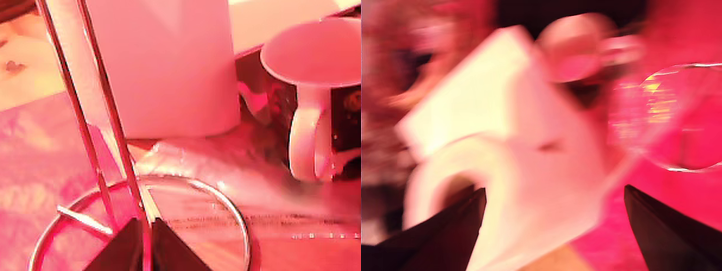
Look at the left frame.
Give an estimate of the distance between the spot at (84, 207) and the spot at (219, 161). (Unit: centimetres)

10.2

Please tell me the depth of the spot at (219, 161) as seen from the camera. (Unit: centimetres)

39.2

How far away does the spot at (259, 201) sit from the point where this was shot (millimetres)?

354

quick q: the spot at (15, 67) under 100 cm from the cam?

yes

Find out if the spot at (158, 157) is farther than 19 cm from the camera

yes

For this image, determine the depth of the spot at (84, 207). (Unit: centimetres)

37.4

